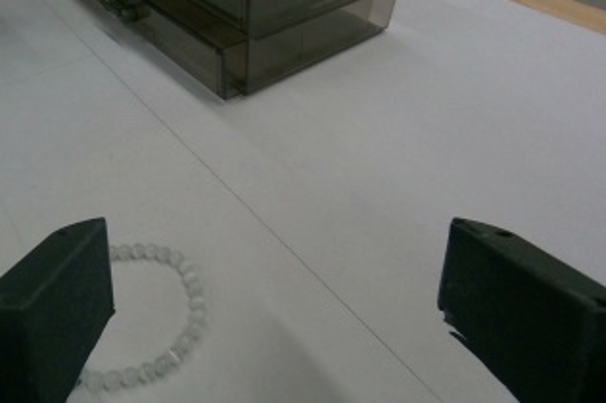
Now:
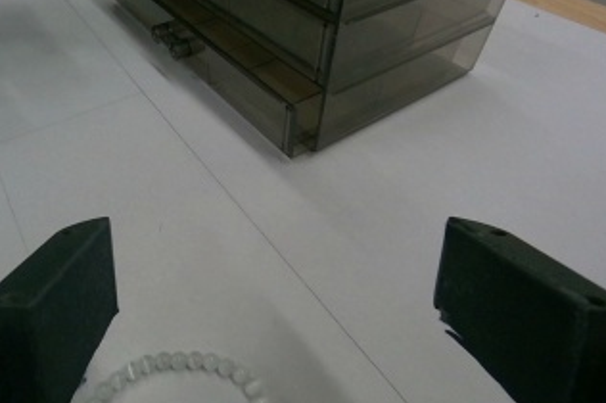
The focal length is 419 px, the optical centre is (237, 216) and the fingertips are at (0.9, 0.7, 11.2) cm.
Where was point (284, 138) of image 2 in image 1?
[218, 82]
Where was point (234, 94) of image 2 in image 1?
[177, 52]
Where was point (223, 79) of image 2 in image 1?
[167, 40]
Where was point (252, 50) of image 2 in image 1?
[193, 12]
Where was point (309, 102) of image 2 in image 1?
[237, 49]
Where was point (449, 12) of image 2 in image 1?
out of view
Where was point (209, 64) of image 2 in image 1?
[154, 28]
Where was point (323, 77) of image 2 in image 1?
[245, 24]
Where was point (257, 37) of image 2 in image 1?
out of view
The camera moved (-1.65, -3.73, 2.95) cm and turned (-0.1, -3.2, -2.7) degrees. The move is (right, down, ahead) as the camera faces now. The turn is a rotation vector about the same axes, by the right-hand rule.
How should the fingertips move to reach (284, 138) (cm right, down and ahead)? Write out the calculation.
Match in image 1: (218, 82)
Lens distortion: small
Without the rotation = (218, 82) rotated by (0.1, 3.2, 2.7) degrees = (248, 81)
Parallax in y = 81 - 138 = -57 px
Pixels from centre = 81 - 216 = -135 px
Depth = (focal length · move down - pixels from centre · move ahead) / parallax = (419 · (-3.73) - (-135) · 2.95) / (-57) = (-1562.87 - (-398.25)) / (-57) = -1164.62 / (-57) = 20.4 cm
Right of the camera = (x - centre x) · depth / focal length = (284 - 237) · 20.4 / 419 = 2.3 cm
Down from the camera = (y - centre y) · depth / focal length = (138 - 216) · 20.4 / 419 = -3.8 cm
Offset = (right, down, depth) - fingertips = (2.3, -3.8, 20.4) - (0.9, 0.7, 11.2) = (1.4, -4.5, 9.2) cm
Between the fingers? no
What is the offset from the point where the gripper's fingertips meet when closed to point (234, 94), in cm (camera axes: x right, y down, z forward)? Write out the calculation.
Match in image 1: (177, 52)
Lens distortion: small
Without the rotation = (177, 52) rotated by (0.1, 3.2, 2.7) degrees = (208, 50)
Parallax in y = 50 - 94 = -44 px
Pixels from centre = 50 - 216 = -166 px
Depth = (focal length · move down - pixels from centre · move ahead) / parallax = (419 · (-3.73) - (-166) · 2.95) / (-44) = (-1562.87 - (-489.7)) / (-44) = -1073.17 / (-44) = 24.4 cm
Right of the camera = (x - centre x) · depth / focal length = (234 - 237) · 24.4 / 419 = -0.2 cm
Down from the camera = (y - centre y) · depth / focal length = (94 - 216) · 24.4 / 419 = -7.1 cm
Offset = (right, down, depth) - fingertips = (-0.2, -7.1, 24.4) - (0.9, 0.7, 11.2) = (-1.1, -7.8, 13.2) cm
Between the fingers? no
